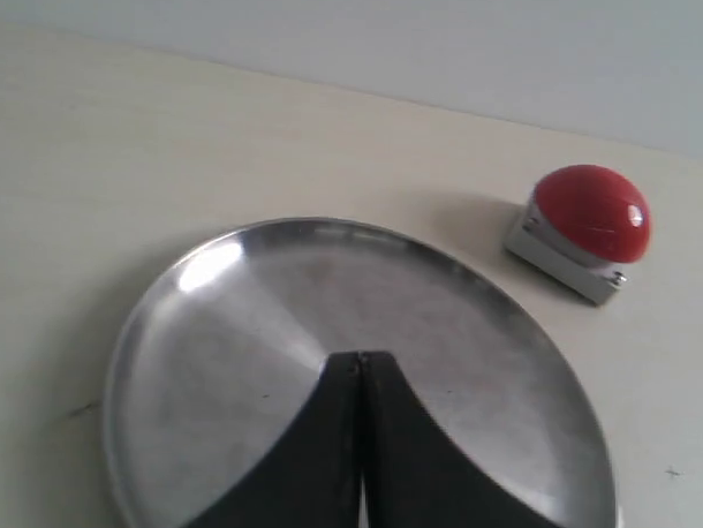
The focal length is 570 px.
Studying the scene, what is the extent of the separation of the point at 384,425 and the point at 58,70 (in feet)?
1.487

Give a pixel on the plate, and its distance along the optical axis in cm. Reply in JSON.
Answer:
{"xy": [219, 339], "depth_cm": 30.4}

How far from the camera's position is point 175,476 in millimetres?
247

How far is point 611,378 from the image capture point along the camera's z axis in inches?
14.77

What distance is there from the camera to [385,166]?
0.479 meters

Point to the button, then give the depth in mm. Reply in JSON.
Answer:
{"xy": [592, 212], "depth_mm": 388}

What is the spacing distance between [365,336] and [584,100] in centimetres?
40.0

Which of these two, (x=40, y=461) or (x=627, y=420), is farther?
(x=627, y=420)

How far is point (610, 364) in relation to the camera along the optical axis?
0.384 m

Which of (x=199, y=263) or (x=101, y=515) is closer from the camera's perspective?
(x=101, y=515)

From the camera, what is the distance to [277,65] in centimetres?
52.9

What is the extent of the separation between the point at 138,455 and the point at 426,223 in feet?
0.881

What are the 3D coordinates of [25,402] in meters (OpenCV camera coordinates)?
(-0.142, 0.060, 0.253)

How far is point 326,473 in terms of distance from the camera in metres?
0.075

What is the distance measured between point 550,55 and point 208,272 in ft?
1.318

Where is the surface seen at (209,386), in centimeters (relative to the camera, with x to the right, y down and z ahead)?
(-7.0, 6.0, 28.3)

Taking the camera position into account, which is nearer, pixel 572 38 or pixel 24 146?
pixel 24 146

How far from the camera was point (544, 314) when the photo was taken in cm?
40.1

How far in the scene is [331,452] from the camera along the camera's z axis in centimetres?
8.0
